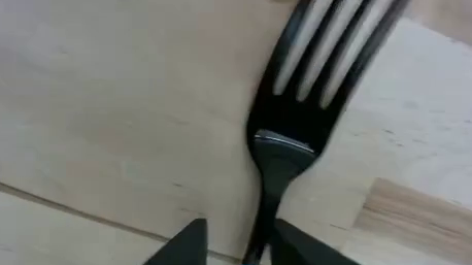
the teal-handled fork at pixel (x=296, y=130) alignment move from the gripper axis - 1.1 centimetres right; 3.7 centimetres up.
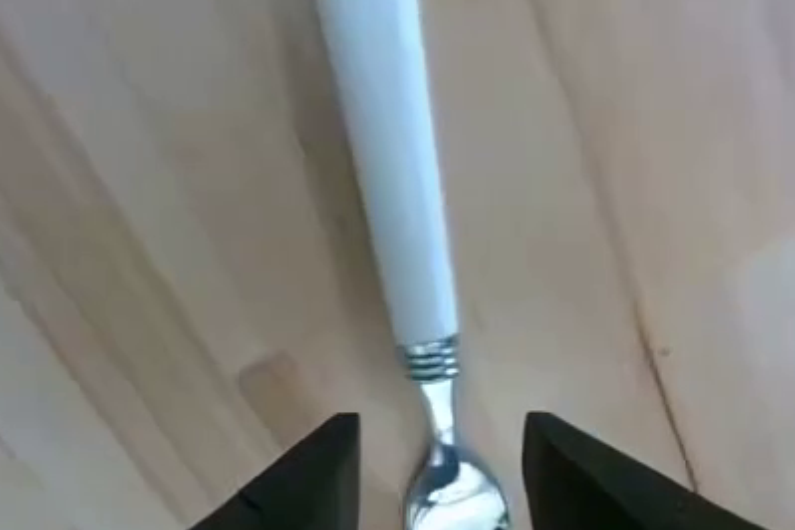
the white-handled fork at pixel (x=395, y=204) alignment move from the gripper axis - 1.1 centimetres left; 3.6 centimetres up.
